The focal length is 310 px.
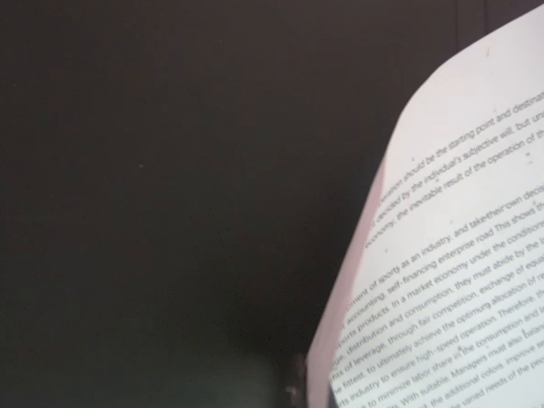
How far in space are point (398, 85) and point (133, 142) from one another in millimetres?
128

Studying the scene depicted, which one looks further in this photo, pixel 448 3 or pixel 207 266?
pixel 448 3

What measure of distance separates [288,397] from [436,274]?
0.293ft

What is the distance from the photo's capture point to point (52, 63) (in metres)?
0.144

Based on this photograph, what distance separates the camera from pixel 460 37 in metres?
0.154

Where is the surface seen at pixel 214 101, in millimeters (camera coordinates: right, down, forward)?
(-26, -44, 145)

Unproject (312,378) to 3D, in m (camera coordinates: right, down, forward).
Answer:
(0.011, 0.043, 0.081)

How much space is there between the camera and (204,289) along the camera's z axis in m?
0.136

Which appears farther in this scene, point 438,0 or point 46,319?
point 438,0

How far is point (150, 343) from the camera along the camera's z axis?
5.23 inches

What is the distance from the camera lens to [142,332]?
0.133 m

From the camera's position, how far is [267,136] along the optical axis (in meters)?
0.144

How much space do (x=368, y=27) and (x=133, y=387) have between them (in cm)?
18.7

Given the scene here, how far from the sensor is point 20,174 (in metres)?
0.138

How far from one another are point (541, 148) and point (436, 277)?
7.4 centimetres

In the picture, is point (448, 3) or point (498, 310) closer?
point (498, 310)

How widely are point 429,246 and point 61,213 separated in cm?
15.7

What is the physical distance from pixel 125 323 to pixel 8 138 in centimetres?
8.6

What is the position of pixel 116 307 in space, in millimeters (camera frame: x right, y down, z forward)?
(-62, 39, 134)

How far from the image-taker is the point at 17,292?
5.22 inches

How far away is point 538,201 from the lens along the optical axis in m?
0.123
